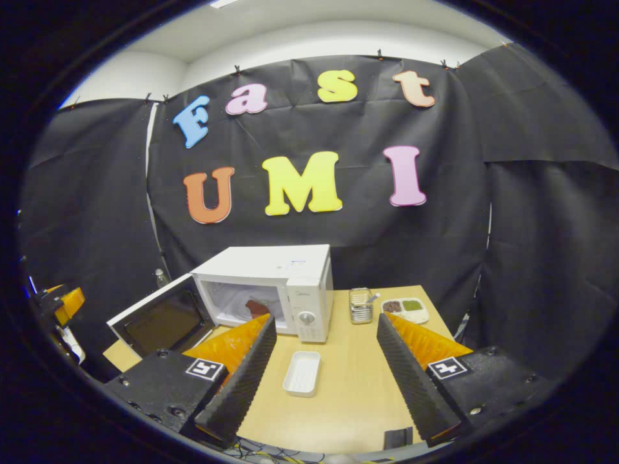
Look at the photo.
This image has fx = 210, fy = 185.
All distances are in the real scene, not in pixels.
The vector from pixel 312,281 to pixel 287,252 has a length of 24.2 cm.
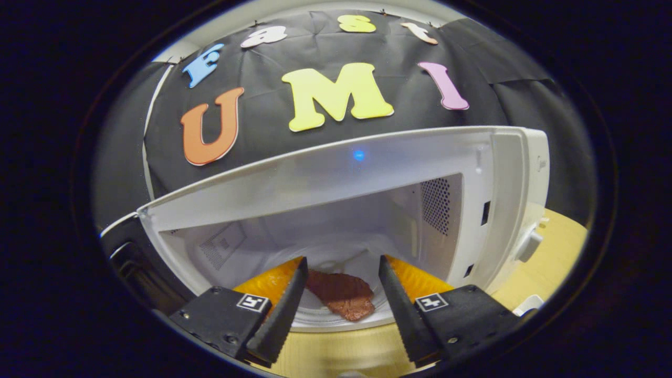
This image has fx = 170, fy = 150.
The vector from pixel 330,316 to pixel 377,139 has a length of 23.8 cm.
